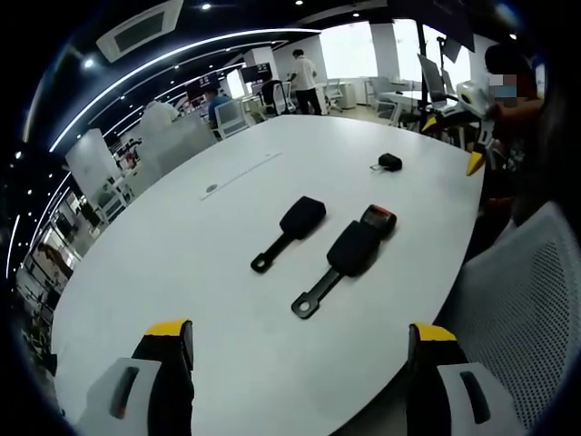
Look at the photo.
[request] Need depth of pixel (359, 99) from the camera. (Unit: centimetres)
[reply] 359.9 cm
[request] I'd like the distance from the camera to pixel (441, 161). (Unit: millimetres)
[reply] 400 mm
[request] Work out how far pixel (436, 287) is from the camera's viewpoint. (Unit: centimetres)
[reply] 20.5 cm
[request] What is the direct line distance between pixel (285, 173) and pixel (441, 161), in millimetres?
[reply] 437 mm
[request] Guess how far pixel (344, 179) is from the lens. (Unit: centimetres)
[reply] 40.3 cm
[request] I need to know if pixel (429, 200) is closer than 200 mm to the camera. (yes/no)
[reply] no
